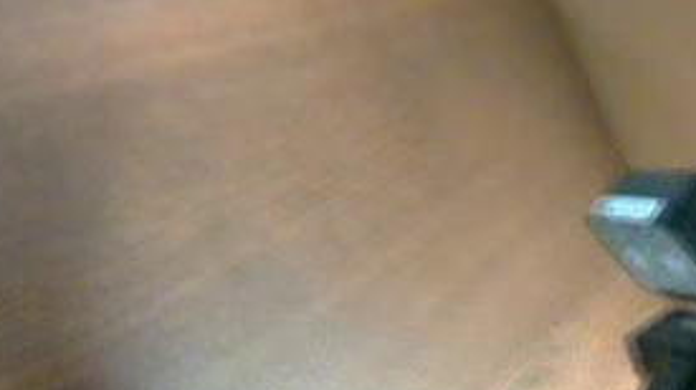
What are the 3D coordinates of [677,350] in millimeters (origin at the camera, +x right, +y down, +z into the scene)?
(112, 53, 267)

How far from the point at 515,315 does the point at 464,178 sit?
0.10 m

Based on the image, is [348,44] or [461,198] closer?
[348,44]

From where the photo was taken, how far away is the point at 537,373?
1.795 ft

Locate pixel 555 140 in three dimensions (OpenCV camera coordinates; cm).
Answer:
(18.7, -4.8, 72.6)

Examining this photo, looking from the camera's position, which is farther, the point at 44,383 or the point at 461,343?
the point at 461,343

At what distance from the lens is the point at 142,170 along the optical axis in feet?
1.16

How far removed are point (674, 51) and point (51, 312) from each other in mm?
737

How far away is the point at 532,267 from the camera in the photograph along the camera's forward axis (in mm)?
602

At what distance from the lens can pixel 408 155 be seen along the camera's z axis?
0.52m

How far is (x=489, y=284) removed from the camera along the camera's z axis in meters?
0.54

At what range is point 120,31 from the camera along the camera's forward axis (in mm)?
373

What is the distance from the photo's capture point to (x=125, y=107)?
359mm

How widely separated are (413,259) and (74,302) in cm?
22.4

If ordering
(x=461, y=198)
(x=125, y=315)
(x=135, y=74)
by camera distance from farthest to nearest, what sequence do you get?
(x=461, y=198), (x=135, y=74), (x=125, y=315)

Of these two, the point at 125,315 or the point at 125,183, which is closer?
the point at 125,315

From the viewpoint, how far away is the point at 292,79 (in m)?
0.46

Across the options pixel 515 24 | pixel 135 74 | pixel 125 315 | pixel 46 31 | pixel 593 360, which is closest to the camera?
pixel 125 315

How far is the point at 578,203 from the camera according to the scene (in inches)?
28.18

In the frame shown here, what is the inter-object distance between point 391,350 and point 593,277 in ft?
1.02

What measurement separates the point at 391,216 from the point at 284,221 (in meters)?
0.09

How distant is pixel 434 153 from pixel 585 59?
413 mm

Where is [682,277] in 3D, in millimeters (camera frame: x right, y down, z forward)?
(105, 26, 249)
